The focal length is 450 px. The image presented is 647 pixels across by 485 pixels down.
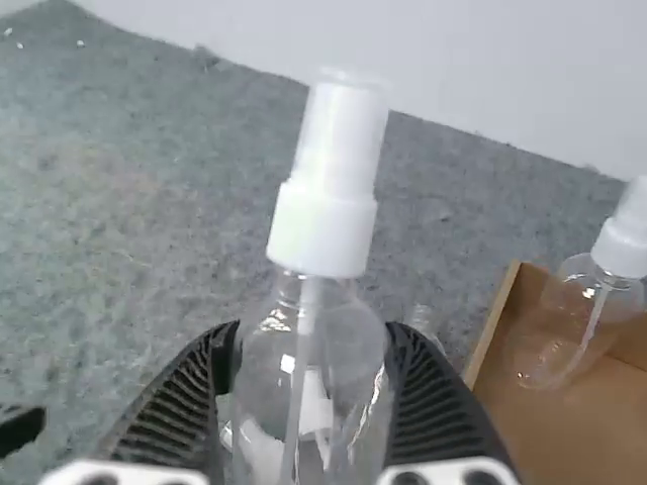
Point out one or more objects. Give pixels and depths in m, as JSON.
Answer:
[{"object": "upright bottle", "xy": [308, 375], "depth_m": 0.116}]

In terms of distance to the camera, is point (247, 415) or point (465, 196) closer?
point (247, 415)

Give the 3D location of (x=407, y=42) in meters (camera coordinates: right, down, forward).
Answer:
(0.092, -0.243, 0.555)

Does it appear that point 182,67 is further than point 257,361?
Yes

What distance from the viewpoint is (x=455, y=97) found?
1.868ft

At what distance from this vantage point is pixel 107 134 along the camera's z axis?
483 mm

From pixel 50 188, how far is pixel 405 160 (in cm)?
35.3

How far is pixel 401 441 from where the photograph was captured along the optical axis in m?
0.085

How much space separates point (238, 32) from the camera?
62.3cm

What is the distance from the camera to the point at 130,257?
378mm

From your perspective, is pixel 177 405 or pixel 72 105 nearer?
pixel 177 405

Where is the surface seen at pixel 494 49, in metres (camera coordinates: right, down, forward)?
(0.185, -0.221, 0.521)

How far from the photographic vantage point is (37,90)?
0.534m

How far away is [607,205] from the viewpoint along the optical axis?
48.3 cm

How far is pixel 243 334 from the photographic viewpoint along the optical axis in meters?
0.121

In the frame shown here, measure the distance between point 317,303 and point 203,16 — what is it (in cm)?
63.0

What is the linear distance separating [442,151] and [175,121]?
0.300m

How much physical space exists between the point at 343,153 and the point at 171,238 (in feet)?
1.050
